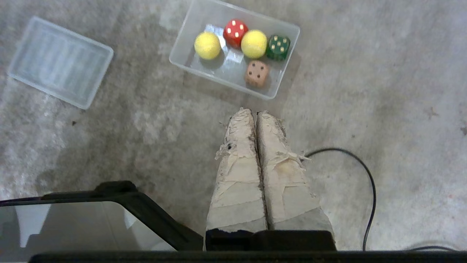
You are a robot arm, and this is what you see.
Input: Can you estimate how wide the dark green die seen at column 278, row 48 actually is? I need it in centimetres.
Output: 5.0 centimetres
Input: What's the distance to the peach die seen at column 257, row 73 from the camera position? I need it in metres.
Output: 0.550 metres
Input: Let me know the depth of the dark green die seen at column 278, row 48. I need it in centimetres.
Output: 55.0 centimetres
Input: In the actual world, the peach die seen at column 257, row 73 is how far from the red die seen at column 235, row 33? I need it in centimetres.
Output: 11.4 centimetres
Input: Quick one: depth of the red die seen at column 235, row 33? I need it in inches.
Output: 22.1 inches
